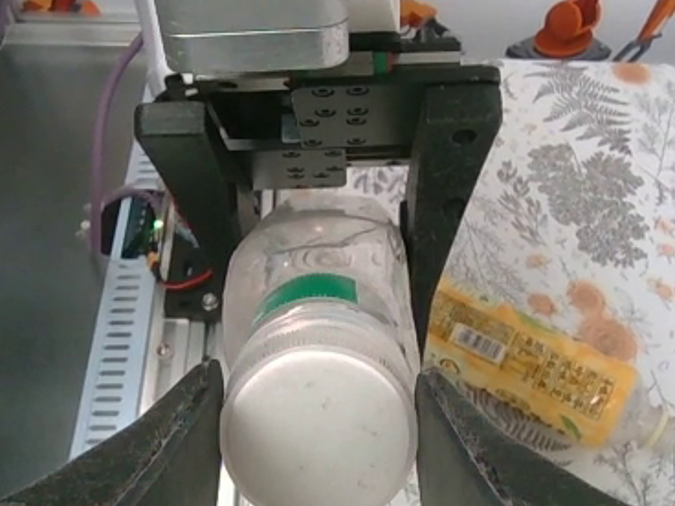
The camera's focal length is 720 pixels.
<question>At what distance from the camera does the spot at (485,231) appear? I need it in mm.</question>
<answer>~622 millimeters</answer>
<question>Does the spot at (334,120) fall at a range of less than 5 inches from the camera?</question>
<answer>No</answer>
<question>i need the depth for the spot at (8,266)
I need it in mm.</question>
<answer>~570 millimeters</answer>
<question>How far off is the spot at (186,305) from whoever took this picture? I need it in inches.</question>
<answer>~21.4 inches</answer>
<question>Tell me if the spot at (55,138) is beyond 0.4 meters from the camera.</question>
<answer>Yes</answer>
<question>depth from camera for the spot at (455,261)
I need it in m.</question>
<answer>~0.598 meters</answer>
